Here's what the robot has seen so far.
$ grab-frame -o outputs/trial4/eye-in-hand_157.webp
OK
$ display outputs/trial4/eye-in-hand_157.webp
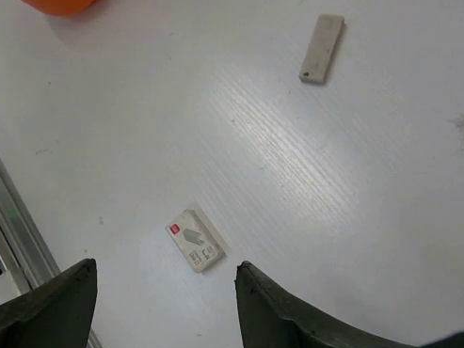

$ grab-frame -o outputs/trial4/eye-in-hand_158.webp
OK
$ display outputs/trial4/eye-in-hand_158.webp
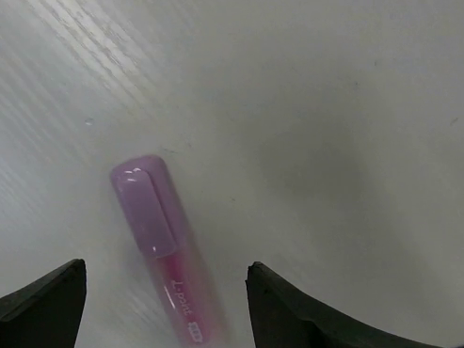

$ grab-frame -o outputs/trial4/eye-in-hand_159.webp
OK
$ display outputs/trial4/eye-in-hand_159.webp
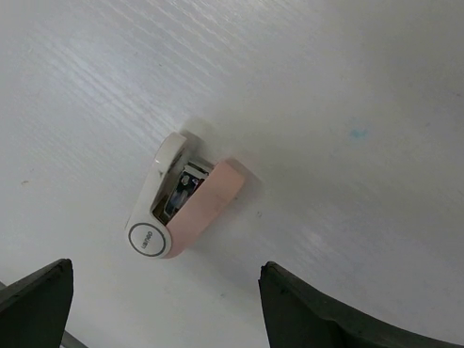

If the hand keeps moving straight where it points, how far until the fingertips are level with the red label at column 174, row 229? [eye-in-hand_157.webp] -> Approx. 0.143 m.
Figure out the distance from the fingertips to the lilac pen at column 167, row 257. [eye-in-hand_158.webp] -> 0.023 m away.
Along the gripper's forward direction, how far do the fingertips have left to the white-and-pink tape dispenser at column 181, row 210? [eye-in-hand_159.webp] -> 0.039 m along the approach axis.
